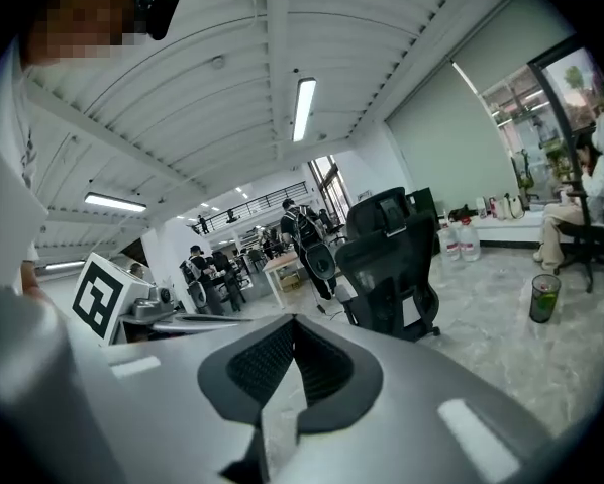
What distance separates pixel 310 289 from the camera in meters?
2.96

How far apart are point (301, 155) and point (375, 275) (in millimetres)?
3562

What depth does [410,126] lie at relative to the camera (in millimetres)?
2014

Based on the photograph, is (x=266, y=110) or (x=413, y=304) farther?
(x=266, y=110)

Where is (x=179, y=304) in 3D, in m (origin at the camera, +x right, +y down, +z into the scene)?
(-3.625, 1.873, 3.599)

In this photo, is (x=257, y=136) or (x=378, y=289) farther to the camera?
(x=257, y=136)

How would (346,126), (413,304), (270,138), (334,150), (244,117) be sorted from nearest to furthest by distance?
(413,304) → (244,117) → (270,138) → (346,126) → (334,150)

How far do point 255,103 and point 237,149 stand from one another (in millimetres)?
1014

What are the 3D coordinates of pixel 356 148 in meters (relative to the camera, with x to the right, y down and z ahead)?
(1.419, -2.451, 3.489)

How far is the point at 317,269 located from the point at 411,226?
1.44m

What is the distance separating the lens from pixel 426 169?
7.083ft

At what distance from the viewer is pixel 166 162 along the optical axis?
5.703 feet

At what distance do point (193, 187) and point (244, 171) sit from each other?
120.3 centimetres

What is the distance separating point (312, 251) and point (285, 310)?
125.4cm

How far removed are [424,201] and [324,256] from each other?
185.7 centimetres

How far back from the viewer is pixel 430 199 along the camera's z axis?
79.12 inches

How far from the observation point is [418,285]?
0.73 meters

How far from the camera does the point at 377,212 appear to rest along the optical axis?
0.61m

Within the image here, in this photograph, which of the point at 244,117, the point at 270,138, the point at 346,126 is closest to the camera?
the point at 244,117

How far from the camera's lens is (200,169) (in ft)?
7.92

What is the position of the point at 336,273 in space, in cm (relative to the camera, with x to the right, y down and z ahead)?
(72.1, 64.9, 307.9)

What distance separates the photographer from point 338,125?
9.187 ft

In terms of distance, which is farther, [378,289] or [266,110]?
[266,110]
